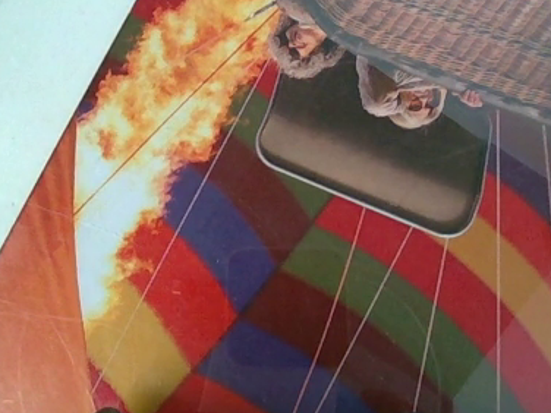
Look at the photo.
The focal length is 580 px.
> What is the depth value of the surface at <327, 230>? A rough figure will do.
4 inches.
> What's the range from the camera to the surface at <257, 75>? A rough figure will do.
4 inches.
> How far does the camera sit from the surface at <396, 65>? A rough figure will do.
4 inches.
